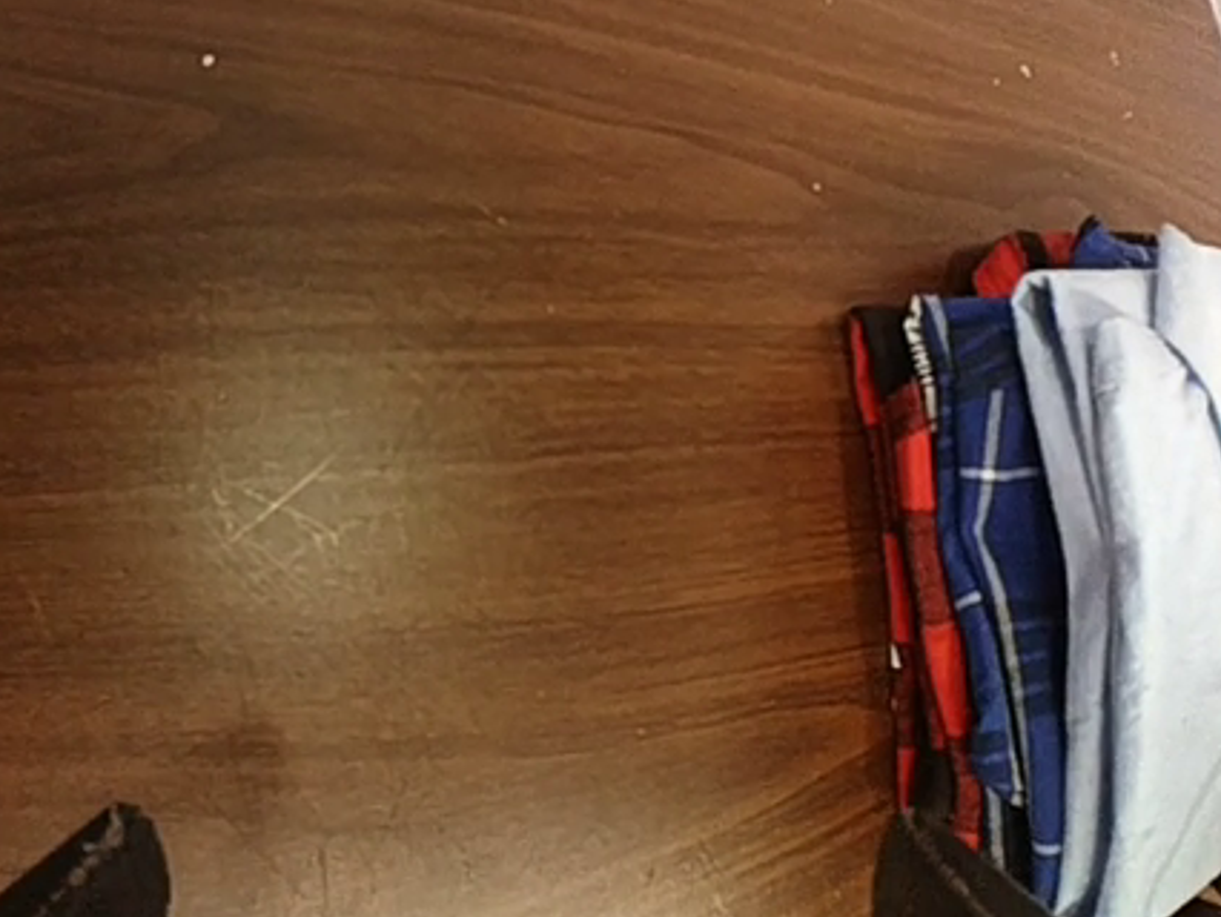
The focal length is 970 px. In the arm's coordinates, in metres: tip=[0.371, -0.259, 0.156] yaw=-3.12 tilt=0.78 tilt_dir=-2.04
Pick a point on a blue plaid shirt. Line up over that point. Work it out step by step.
Blue plaid shirt: pixel (993, 545)
Spot straight below the gripper: (269, 716)
Error right in the picture: about 0.211 m
Error up in the picture: about 0.043 m
Picture right, in the arm's axes = (cos(yaw), sin(yaw)) = (cos(-3.12), sin(-3.12)) = (-1.000, -0.022)
Picture up, in the arm's axes = (-sin(yaw), cos(yaw)) = (0.022, -1.000)
Move = error right * picture right + error up * picture up = 0.211 * (-1.000, -0.022) + 0.043 * (0.022, -1.000) = (-0.210, -0.048) m
Goal = tip + move = (0.371, -0.259) + (-0.210, -0.048) = (0.161, -0.307) m
Distance to move = sqrt((-0.210)^2 + (-0.048)^2) = 0.215 m
Lined up to begin with (within 0.02 m)? 0.215 >= 0.02, so no
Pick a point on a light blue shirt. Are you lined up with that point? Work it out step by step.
Light blue shirt: pixel (1173, 545)
Spot straight below the gripper: (269, 716)
Error right in the picture: about 0.243 m
Error up in the picture: about 0.038 m
Picture right, in the arm's axes = (cos(yaw), sin(yaw)) = (cos(-3.12), sin(-3.12)) = (-1.000, -0.022)
Picture up, in the arm's axes = (-sin(yaw), cos(yaw)) = (0.022, -1.000)
Move = error right * picture right + error up * picture up = 0.243 * (-1.000, -0.022) + 0.038 * (0.022, -1.000) = (-0.242, -0.043) m
Goal = tip + move = (0.371, -0.259) + (-0.242, -0.043) = (0.129, -0.302) m
Distance to move = sqrt((-0.242)^2 + (-0.043)^2) = 0.246 m
Lined up (within 0.02 m)? 0.246 >= 0.02, so no
